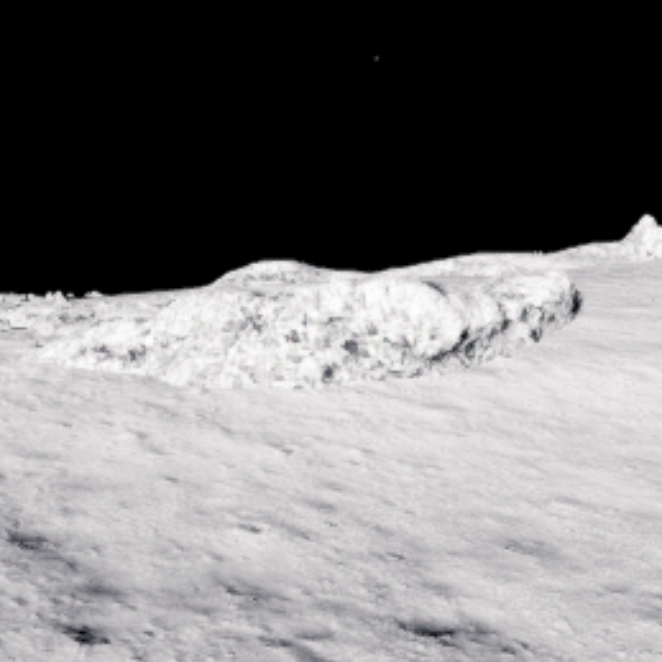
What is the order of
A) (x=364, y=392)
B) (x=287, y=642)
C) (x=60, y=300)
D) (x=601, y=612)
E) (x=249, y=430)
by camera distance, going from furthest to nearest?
(x=60, y=300)
(x=364, y=392)
(x=249, y=430)
(x=601, y=612)
(x=287, y=642)

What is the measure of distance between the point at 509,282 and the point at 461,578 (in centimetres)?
1493

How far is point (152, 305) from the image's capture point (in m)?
28.0

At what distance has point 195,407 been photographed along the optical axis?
18.8 m

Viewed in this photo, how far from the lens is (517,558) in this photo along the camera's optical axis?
36.2 feet

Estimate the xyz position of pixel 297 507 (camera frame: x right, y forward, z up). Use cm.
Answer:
(-46, 1285, -279)

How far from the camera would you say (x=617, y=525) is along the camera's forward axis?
1222cm

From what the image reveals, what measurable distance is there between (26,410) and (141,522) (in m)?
7.62

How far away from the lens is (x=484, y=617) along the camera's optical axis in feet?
30.7

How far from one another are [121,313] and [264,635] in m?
20.0

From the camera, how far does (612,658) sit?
852 cm

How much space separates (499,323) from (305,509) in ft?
34.8

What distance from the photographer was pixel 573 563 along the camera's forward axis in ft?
35.8

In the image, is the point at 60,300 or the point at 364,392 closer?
the point at 364,392

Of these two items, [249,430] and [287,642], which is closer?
[287,642]

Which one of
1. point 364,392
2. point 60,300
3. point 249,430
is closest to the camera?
point 249,430

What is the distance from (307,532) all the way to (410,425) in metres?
5.96

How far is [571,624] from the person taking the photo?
923 centimetres

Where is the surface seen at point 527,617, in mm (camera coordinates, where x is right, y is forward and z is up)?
(2361, 9386, -3426)

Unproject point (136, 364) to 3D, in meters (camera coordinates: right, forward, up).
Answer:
(-4.87, 21.89, -0.93)

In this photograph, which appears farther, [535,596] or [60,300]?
[60,300]

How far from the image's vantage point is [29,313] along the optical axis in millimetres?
28164

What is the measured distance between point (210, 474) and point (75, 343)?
995cm
